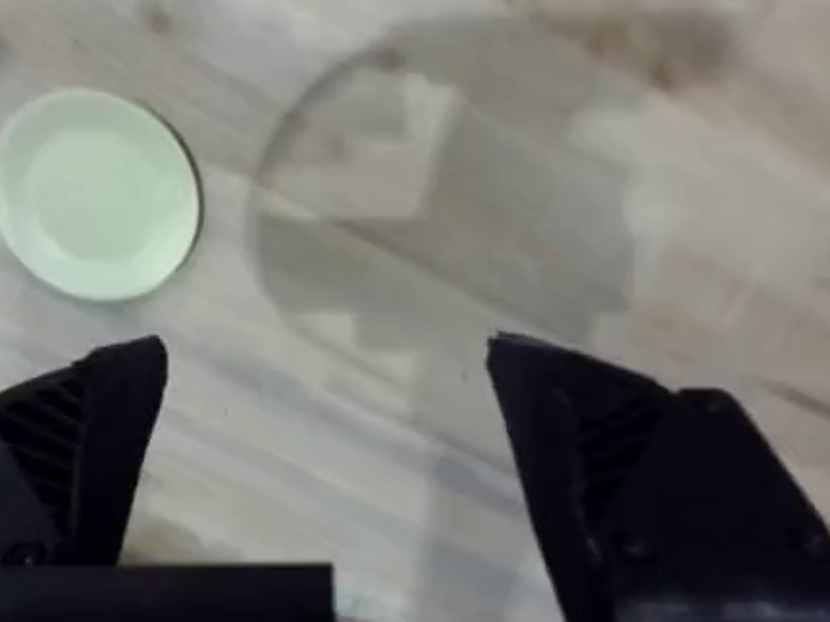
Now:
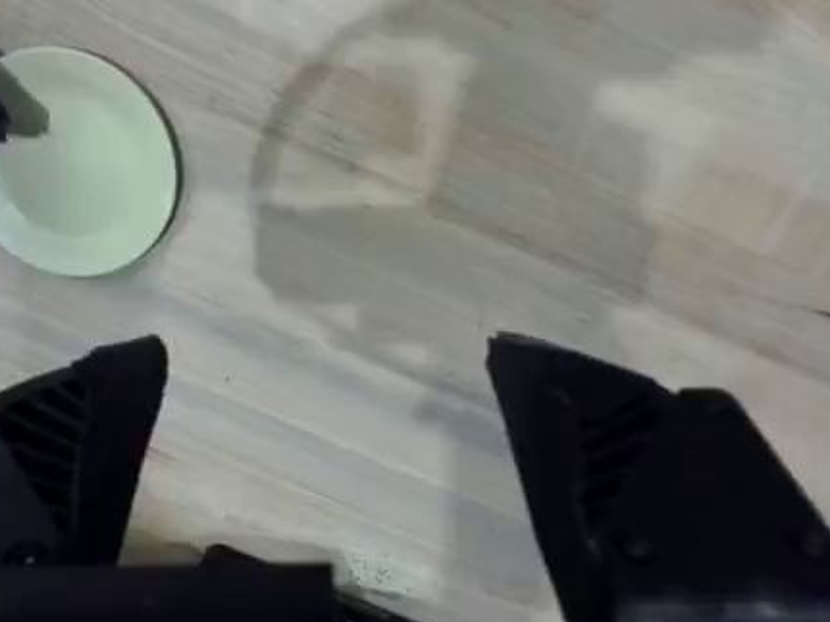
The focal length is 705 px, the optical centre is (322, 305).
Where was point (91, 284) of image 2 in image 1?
[105, 318]
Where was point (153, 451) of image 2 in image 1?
[149, 471]
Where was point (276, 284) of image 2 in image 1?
[279, 329]
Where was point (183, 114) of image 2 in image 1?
[209, 169]
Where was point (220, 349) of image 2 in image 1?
[222, 386]
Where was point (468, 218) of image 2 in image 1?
[460, 282]
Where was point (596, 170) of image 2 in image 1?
[576, 247]
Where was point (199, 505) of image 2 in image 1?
[189, 531]
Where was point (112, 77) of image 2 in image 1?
[144, 133]
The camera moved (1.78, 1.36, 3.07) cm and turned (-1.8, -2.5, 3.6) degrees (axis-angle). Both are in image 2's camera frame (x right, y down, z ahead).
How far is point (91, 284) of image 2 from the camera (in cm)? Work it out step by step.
Same point in image 1: (105, 318)
Lens distortion: small
Corrected for the turn = (105, 318) rotated by (1.8, 2.5, -3.6) degrees = (139, 308)
Disparity in x = 139 - 91 = 48 px
Pixels from centre = 139 - 322 = -183 px
Depth = (focal length × move right - pixels from centre × move ahead) / disparity = (705 × 1.78 - (-183) × 3.07) / 48 = (1254.9 - (-561.81)) / 48 = 1816.71 / 48 = 37.8 cm
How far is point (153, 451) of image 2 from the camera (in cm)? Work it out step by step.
Same point in image 1: (149, 471)
Lens distortion: small
Corrected for the turn = (149, 471) rotated by (1.8, 2.5, -3.6) degrees = (192, 456)
Disparity in x = 192 - 153 = 39 px
Pixels from centre = 192 - 322 = -130 px
Depth = (focal length × move right - pixels from centre × move ahead) / disparity = (705 × 1.78 - (-130) × 3.07) / 39 = (1254.9 - (-399.1)) / 39 = 1654 / 39 = 42.4 cm
